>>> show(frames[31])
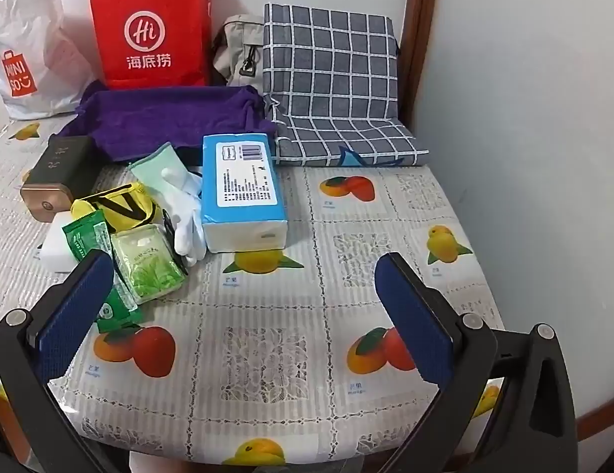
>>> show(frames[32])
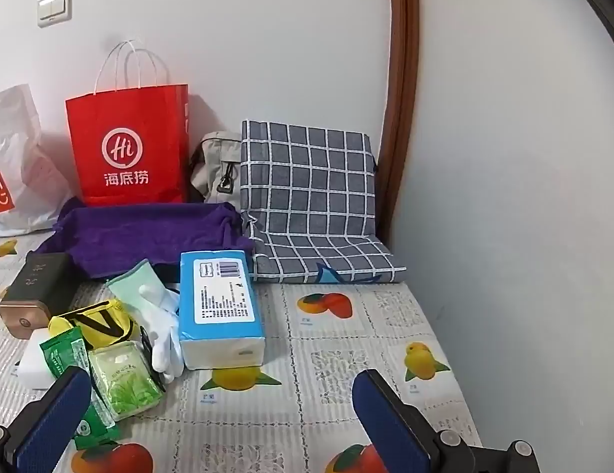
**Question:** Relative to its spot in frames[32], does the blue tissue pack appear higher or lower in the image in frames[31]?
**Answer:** higher

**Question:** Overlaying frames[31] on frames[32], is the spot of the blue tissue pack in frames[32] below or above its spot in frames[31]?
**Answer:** below

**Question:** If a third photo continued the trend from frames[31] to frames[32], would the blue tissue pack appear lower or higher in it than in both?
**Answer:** lower

